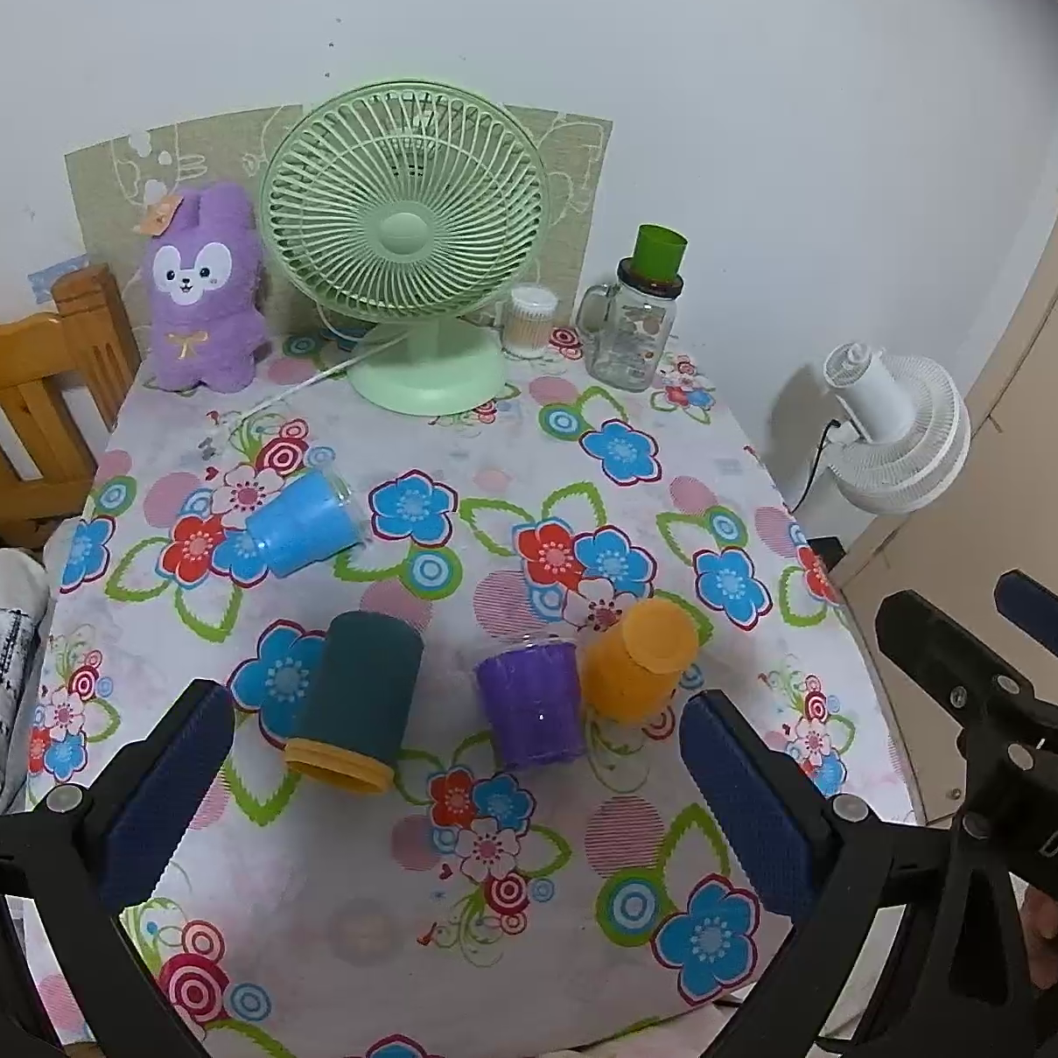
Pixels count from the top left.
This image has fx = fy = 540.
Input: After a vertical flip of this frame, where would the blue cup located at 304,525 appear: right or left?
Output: left
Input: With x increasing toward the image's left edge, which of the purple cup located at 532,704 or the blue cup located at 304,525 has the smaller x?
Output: the purple cup
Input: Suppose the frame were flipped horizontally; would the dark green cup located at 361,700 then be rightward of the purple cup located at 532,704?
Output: yes
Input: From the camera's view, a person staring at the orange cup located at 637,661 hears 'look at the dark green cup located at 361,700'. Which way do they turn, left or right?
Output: left
